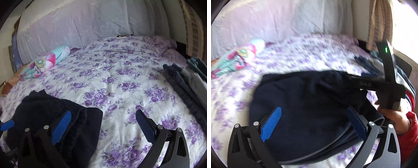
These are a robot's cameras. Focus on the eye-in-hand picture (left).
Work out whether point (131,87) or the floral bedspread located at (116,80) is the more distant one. The floral bedspread located at (116,80), I'd say.
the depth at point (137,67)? About 12.8 inches from the camera.
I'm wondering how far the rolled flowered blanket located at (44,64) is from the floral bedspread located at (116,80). Straight line: 19.0 inches.
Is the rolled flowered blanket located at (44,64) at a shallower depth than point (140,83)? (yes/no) no
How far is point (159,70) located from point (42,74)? That's roughly 25.1 inches.
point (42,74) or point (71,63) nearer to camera Should be point (42,74).
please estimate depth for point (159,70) It's roughly 10.8 inches from the lens.
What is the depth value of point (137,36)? 20.4 inches.
